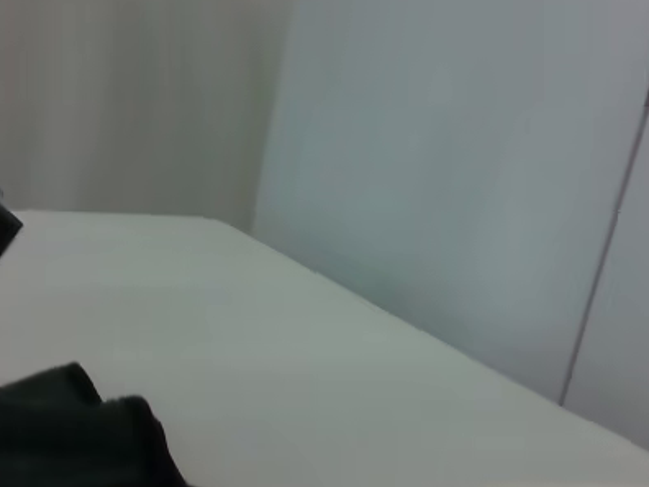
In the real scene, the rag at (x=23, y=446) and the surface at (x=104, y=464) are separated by 3.1 centimeters, point to point.
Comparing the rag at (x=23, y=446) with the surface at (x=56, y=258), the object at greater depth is the surface at (x=56, y=258).
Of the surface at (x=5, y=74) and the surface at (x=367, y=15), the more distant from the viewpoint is the surface at (x=5, y=74).
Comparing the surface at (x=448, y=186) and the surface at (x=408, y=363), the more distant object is the surface at (x=448, y=186).
